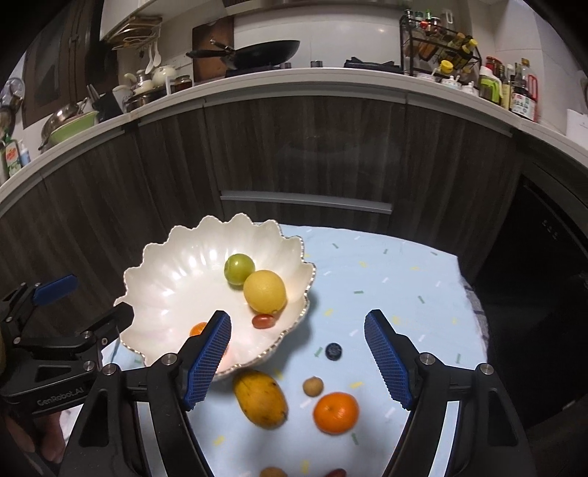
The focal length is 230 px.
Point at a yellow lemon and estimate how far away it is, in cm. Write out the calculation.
Location: (265, 291)
Edge pixels: (260, 270), (269, 314)
Span in the image = √((269 − 260)² + (314 − 270)²) = 45 px
True span ≈ 5.8 cm
Distance from the camera = focal length × true span / span in the image = 230 × 5.8 / 45 = 29.6 cm
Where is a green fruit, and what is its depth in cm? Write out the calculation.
Location: (239, 268)
Edge pixels: (228, 283), (247, 255)
Span in the image = √((247 − 228)² + (283 − 255)²) = 34 px
True span ≈ 4.9 cm
Distance from the camera = focal length × true span / span in the image = 230 × 4.9 / 34 = 33.1 cm
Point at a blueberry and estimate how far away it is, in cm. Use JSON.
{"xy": [333, 351], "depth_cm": 25.4}
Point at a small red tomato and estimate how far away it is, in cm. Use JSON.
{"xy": [264, 321], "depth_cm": 27.9}
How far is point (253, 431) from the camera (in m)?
0.185
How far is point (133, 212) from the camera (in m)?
0.755
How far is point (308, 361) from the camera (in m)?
0.254
